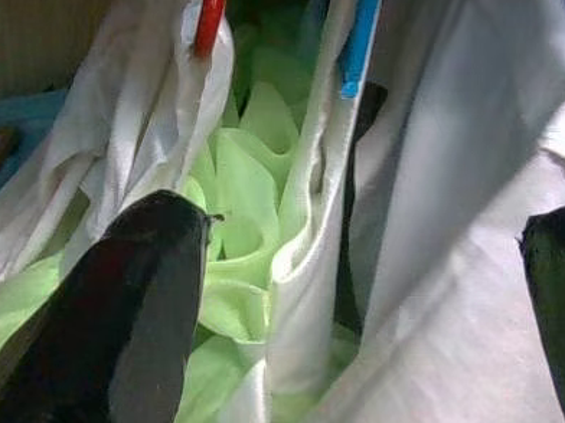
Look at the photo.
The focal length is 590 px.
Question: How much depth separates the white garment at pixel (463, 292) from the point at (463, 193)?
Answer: 3.4 cm.

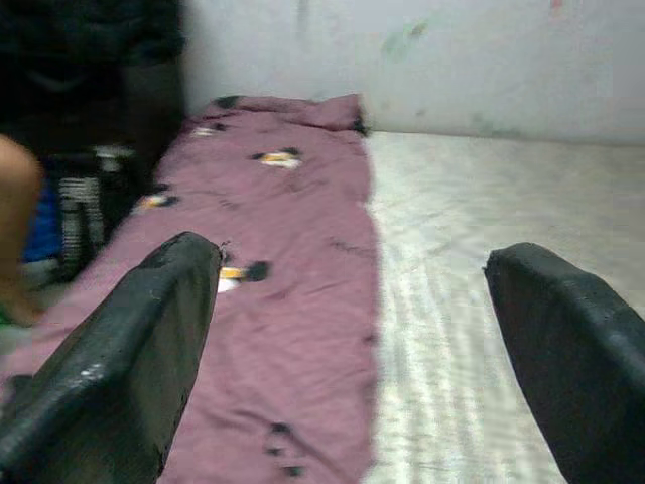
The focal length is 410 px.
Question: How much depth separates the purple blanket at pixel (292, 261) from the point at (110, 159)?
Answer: 42.0 cm.

